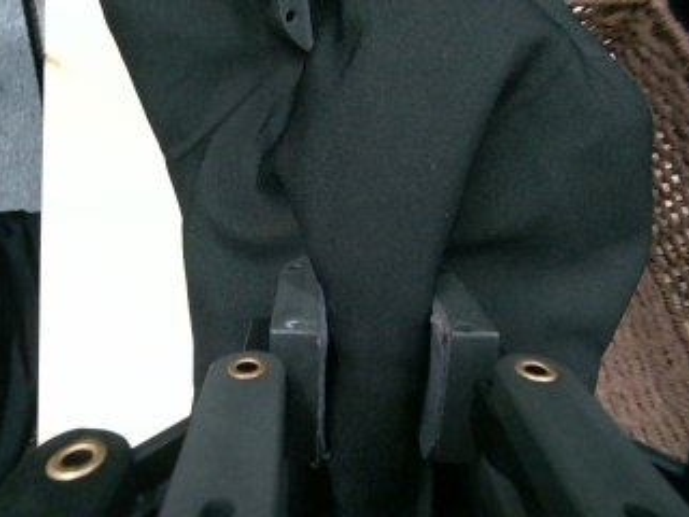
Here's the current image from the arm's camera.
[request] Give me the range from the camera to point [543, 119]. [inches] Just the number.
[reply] 3.8
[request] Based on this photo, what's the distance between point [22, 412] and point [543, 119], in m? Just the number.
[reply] 0.417
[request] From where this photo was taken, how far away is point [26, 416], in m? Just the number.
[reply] 0.352
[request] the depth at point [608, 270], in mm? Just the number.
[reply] 116
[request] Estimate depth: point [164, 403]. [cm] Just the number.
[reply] 31.6
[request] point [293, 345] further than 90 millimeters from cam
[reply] No.
